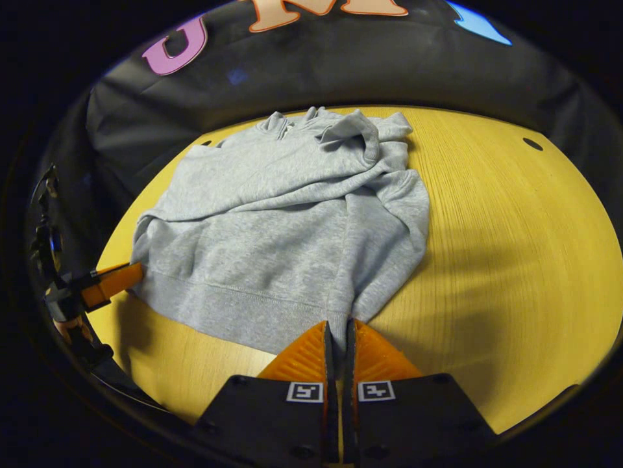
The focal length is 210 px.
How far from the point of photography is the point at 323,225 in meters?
0.210

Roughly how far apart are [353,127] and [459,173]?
0.526 ft

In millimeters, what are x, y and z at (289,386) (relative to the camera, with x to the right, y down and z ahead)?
(-12, 69, 63)

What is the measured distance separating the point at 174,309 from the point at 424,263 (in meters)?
0.269

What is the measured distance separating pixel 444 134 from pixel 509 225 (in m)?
0.239

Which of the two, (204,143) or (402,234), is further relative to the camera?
(204,143)

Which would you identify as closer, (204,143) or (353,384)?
(353,384)

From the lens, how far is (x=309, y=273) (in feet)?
0.591

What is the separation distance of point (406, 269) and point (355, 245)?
0.160ft

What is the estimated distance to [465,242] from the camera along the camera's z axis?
0.522 ft

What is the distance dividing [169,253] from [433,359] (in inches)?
11.97

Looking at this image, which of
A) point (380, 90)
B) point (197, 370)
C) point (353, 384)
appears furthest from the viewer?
point (380, 90)

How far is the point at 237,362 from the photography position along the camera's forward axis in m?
0.148

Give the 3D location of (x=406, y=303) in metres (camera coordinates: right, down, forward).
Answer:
(0.074, 0.063, 0.145)

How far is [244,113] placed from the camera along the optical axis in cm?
51.3

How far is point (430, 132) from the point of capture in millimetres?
293

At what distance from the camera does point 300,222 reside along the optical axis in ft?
0.694

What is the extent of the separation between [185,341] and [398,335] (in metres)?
0.221

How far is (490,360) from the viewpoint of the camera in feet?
0.287

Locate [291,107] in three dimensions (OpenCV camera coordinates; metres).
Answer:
(-0.070, -0.398, 0.482)

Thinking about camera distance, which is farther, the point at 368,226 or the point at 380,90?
the point at 380,90

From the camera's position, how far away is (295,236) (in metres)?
0.205

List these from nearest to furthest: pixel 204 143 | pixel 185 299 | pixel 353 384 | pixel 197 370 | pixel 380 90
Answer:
pixel 353 384 < pixel 197 370 < pixel 185 299 < pixel 380 90 < pixel 204 143
